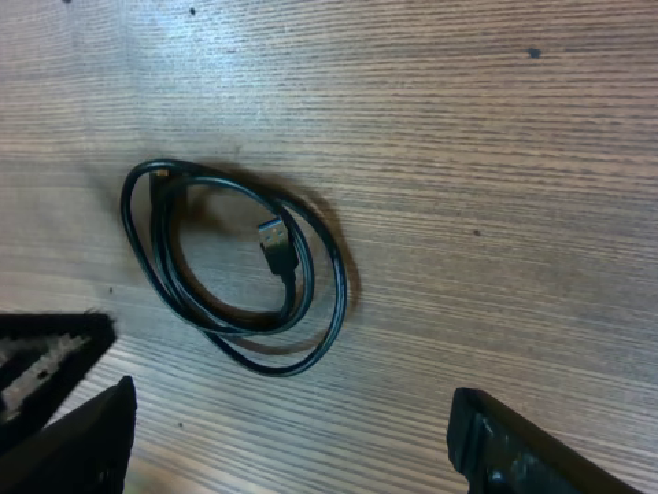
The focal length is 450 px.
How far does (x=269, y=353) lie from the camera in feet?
0.875

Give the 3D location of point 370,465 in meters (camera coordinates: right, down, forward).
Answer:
(0.025, 0.131, 0.268)

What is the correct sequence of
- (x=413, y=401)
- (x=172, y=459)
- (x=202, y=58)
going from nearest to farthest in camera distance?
1. (x=202, y=58)
2. (x=413, y=401)
3. (x=172, y=459)

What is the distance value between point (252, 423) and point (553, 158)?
0.231 metres

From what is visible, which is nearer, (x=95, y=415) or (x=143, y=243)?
(x=95, y=415)

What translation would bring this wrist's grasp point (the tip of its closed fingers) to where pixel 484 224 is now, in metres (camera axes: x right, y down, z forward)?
(0.076, -0.045, 0.109)

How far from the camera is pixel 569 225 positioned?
0.193m

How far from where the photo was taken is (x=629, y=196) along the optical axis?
18.3 cm

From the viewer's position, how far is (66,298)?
0.313 m

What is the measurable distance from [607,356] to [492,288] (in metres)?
0.056

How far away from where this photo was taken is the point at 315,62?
0.205 meters

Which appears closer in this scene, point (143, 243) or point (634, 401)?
point (634, 401)

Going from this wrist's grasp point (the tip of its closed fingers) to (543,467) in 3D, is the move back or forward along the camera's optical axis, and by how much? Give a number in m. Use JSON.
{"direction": "back", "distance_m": 0.028}

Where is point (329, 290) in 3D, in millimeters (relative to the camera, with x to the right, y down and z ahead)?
(0, 23, 239)

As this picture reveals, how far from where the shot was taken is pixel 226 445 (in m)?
0.304

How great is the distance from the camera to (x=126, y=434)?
0.089m

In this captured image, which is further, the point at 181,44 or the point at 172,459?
the point at 172,459

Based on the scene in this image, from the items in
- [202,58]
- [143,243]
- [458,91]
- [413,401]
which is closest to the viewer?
[458,91]

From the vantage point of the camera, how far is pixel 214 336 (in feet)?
0.881

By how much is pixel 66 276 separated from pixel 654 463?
14.11 inches

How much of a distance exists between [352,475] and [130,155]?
0.774 feet

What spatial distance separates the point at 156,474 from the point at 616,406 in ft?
1.038

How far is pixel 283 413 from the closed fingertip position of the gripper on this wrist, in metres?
0.197

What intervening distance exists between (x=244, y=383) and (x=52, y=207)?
176mm

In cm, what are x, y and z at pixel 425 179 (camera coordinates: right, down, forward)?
(4.4, -3.1, 20.6)

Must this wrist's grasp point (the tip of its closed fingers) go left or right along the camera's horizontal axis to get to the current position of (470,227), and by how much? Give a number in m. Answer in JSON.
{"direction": "right", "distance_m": 0.071}

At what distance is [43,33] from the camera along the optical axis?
249 mm
